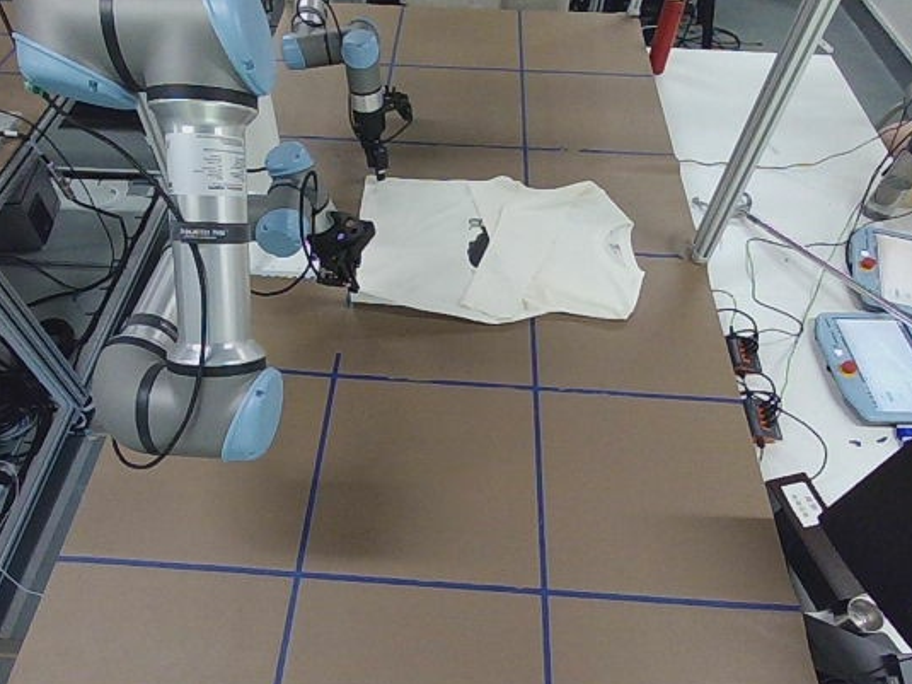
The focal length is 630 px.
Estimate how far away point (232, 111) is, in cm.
66.0
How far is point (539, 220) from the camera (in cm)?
152.4
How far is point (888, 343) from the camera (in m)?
1.423
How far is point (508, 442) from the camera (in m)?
1.165
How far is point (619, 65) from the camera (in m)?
1.959
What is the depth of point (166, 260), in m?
0.918
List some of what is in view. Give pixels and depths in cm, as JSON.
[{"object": "white-tipped reacher grabber stick", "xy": [745, 205], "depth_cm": 169.6}, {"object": "red cylinder", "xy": [670, 24], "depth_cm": 198.8}, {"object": "small orange-black electronics module", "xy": [744, 352], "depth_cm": 138.2}, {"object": "grey aluminium frame post", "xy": [808, 33], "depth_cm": 102.7}]
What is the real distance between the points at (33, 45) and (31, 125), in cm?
144.5
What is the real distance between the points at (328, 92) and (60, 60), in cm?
134.7
